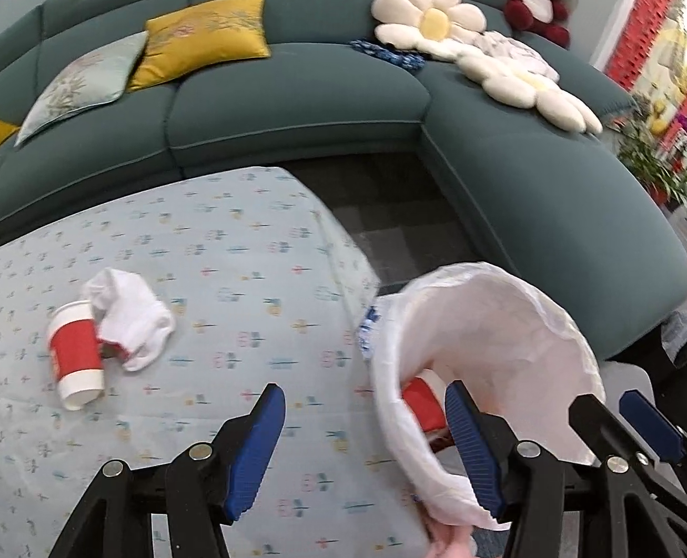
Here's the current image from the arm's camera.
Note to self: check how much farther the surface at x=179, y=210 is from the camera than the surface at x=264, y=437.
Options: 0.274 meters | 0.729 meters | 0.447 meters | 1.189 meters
0.274 meters

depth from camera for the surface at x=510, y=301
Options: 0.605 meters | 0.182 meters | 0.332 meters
0.332 meters

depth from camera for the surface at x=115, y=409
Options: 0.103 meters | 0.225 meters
0.225 meters

